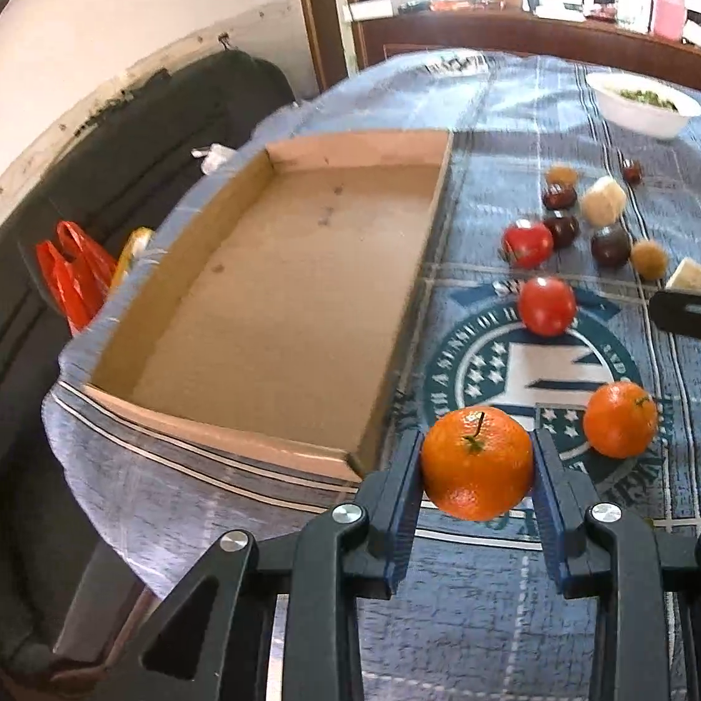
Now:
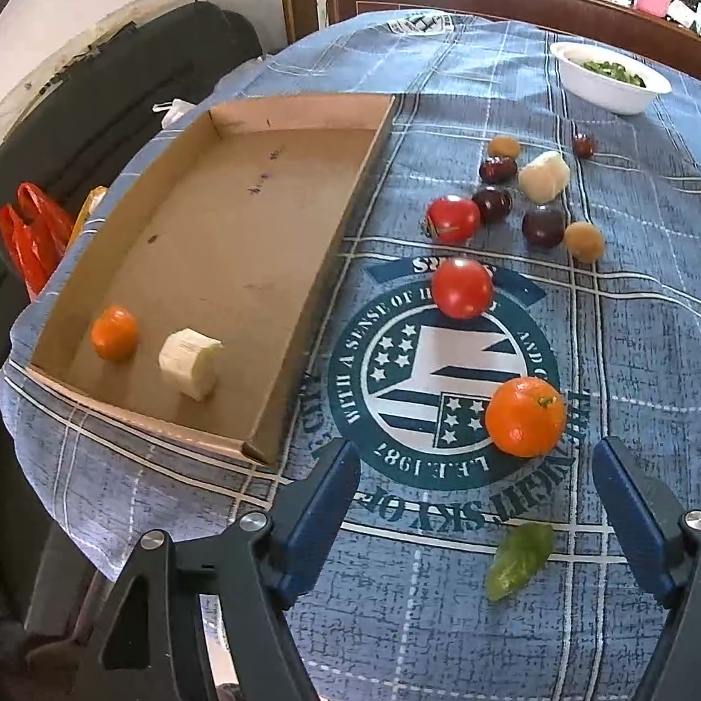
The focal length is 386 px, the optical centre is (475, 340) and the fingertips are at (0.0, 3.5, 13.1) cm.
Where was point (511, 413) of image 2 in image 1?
[609, 416]
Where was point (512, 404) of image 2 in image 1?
[609, 408]
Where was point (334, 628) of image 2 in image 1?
[440, 643]
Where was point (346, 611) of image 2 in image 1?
[454, 623]
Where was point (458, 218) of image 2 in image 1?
[534, 243]
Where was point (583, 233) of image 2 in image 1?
[647, 252]
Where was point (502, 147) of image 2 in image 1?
[561, 176]
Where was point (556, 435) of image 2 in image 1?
[650, 436]
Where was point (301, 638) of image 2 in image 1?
[402, 656]
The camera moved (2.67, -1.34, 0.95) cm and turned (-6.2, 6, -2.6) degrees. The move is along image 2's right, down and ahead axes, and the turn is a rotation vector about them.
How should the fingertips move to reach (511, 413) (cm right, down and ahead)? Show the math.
Match in image 1: (609, 416)
Lens distortion: too large to triangulate
Depth ~ 16.0 cm
Right of the camera = (x - centre x) * depth / focal length = (511 - 475) * 16.0 / 386 = 1.5 cm
Down from the camera = (y - centre y) * depth / focal length = (413 - 340) * 16.0 / 386 = 3.0 cm
From the fingertips = (right, down, depth) - fingertips = (1.5, 3.0, 16.0) - (0.0, 3.5, 13.1) = (1.5, -0.5, 2.9) cm
Between the fingers? no
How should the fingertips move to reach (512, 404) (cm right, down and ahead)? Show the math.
Match in image 1: (609, 408)
Lens distortion: too large to triangulate
Depth ~ 16.1 cm
Right of the camera = (x - centre x) * depth / focal length = (512 - 475) * 16.1 / 386 = 1.5 cm
Down from the camera = (y - centre y) * depth / focal length = (404 - 340) * 16.1 / 386 = 2.7 cm
From the fingertips = (right, down, depth) - fingertips = (1.5, 2.7, 16.1) - (0.0, 3.5, 13.1) = (1.5, -0.8, 3.0) cm
Between the fingers? no
